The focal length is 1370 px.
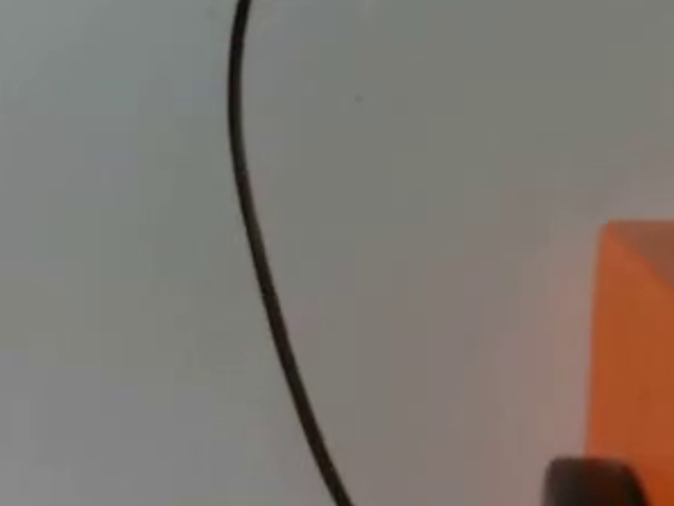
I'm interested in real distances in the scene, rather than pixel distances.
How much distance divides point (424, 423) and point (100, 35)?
0.176 feet

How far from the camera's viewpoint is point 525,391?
0.484 ft

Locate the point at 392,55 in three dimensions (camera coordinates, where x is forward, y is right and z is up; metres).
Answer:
(0.142, 0.006, 0.021)

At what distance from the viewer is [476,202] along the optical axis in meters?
0.144

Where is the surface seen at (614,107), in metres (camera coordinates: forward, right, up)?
(0.141, 0.029, 0.015)

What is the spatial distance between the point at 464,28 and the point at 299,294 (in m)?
0.033

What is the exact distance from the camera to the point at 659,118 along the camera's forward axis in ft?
0.464

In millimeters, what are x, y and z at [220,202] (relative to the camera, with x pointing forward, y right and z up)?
(146, -12, 5)

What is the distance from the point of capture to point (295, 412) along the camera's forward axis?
0.150 meters

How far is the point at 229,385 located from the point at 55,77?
38 millimetres

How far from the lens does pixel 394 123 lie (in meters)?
0.144

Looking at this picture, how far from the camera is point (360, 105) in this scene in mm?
143

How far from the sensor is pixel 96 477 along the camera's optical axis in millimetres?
153

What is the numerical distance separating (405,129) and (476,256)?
0.015 meters

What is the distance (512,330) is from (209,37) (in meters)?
0.045

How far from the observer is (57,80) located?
14.5cm

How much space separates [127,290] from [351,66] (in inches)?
1.34

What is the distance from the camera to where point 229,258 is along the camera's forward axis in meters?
0.147
